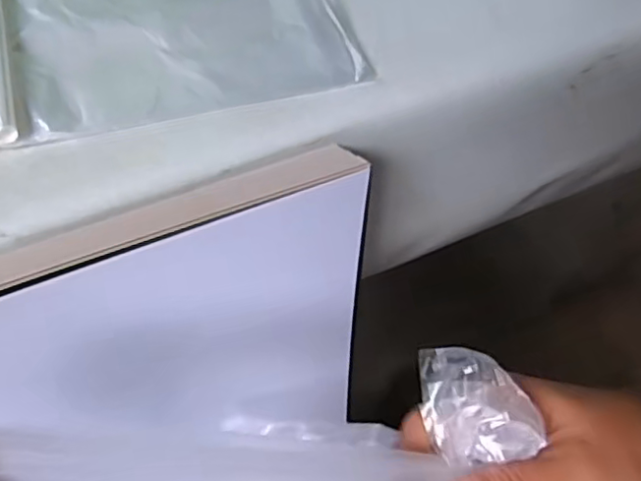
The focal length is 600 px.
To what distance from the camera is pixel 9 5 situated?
36.4 centimetres

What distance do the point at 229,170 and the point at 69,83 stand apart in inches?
4.38

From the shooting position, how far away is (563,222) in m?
1.427

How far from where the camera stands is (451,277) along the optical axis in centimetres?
108.7

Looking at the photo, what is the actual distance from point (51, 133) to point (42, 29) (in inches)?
3.74

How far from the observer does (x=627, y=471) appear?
248 millimetres

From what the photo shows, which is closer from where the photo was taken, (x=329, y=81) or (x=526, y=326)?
(x=329, y=81)

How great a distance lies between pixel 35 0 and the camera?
1.221 feet

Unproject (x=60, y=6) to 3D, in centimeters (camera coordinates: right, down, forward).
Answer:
(-17.0, -15.2, 37.2)

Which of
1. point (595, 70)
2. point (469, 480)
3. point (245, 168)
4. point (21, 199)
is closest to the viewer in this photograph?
point (469, 480)

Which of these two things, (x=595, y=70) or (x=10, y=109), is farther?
(x=595, y=70)

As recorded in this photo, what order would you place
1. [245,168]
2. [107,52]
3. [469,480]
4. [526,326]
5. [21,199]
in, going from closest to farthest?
[469,480] → [21,199] → [245,168] → [107,52] → [526,326]

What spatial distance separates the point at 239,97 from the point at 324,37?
0.070 metres

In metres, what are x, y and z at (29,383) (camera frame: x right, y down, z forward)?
(-0.152, 0.074, 0.288)

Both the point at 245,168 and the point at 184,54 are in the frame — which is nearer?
the point at 245,168

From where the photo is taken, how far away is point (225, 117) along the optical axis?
0.328m

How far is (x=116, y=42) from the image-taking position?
14.02 inches

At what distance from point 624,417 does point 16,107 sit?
12.83 inches

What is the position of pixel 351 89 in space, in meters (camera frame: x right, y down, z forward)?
(0.014, -0.084, 0.345)

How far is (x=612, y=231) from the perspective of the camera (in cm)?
140.5

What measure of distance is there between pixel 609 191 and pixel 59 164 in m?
1.320

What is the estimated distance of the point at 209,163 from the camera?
0.312 m

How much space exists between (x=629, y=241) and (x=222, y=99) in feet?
4.167
